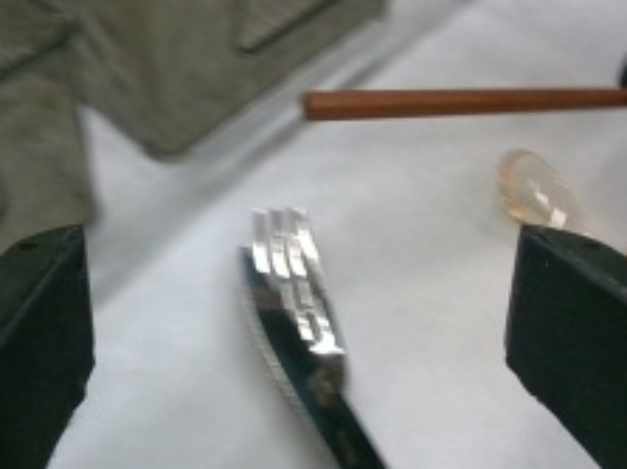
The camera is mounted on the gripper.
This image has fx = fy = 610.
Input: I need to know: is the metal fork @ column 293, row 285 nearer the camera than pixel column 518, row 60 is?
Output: Yes
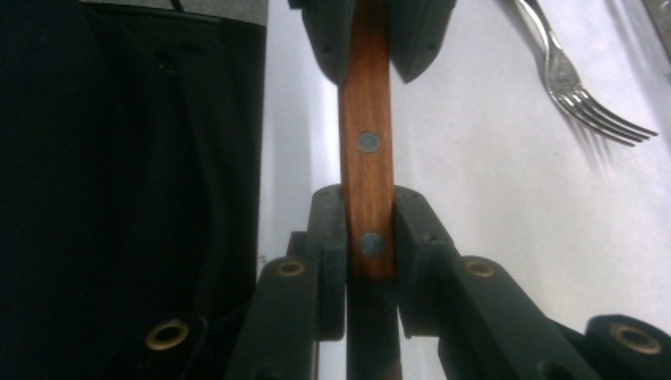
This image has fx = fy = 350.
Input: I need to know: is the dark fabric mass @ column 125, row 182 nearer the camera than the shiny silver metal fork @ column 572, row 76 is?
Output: Yes
